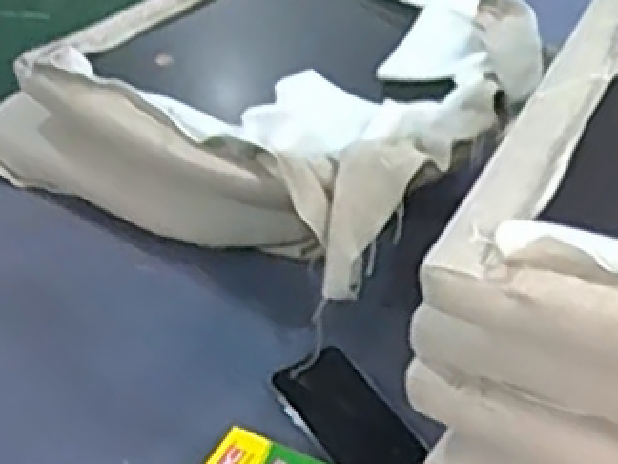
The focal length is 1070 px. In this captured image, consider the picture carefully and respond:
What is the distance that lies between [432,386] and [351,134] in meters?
0.28

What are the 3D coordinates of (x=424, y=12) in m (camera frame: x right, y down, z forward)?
(0.127, -0.242, 1.206)

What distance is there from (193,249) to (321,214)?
224 millimetres

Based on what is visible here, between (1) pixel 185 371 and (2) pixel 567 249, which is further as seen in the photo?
(1) pixel 185 371

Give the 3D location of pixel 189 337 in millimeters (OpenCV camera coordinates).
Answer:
(-119, 105, 1067)

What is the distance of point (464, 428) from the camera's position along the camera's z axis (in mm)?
830

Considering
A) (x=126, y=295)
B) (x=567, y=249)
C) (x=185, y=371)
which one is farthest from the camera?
(x=126, y=295)

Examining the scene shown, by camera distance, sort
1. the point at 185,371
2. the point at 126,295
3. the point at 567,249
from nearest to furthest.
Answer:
1. the point at 567,249
2. the point at 185,371
3. the point at 126,295

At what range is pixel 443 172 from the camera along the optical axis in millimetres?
975

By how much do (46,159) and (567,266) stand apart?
70.8 centimetres

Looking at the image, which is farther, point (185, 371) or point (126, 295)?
point (126, 295)

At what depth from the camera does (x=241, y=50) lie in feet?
4.00

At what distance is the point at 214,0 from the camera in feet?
4.05

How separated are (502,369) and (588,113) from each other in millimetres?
207

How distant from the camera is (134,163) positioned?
3.320ft

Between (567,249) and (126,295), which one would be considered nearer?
(567,249)

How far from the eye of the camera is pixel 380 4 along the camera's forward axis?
124.3 centimetres

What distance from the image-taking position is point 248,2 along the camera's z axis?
1.26 meters

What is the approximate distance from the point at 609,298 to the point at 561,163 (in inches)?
5.40

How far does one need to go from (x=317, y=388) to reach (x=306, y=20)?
423 mm

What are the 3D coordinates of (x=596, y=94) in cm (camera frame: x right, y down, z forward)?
(22.4, -10.7, 85.0)

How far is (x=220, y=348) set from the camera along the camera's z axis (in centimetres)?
103.7

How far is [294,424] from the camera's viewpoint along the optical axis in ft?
3.16
